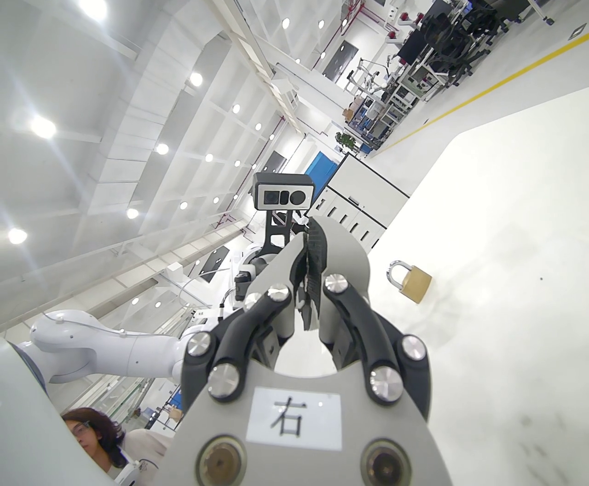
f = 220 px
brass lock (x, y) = (410,283)
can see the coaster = 0
